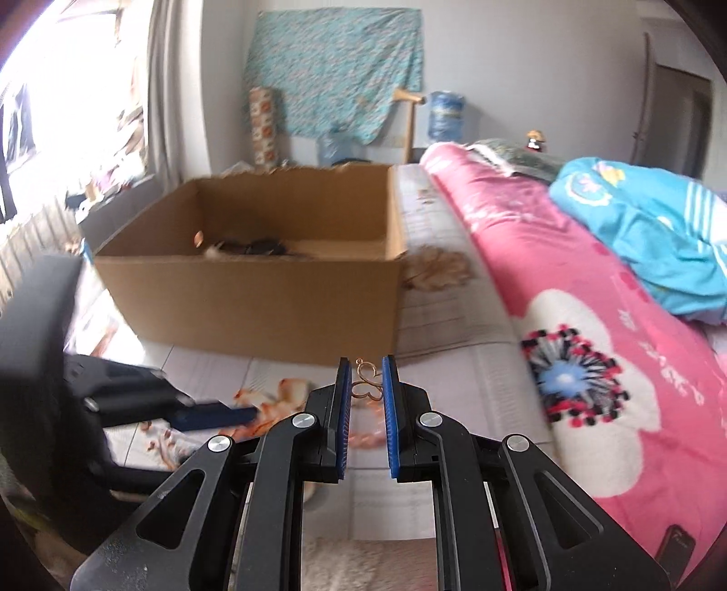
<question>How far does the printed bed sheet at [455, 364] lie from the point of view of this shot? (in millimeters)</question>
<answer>218</answer>
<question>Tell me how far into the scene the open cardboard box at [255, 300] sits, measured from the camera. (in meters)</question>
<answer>0.180</answer>
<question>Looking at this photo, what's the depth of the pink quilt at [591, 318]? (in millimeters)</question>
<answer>229</answer>
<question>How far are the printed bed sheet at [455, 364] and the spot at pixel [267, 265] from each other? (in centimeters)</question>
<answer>16.1</answer>
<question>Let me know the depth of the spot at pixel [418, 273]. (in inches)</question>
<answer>12.7</answer>
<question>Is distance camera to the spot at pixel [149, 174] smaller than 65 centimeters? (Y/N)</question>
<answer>N</answer>
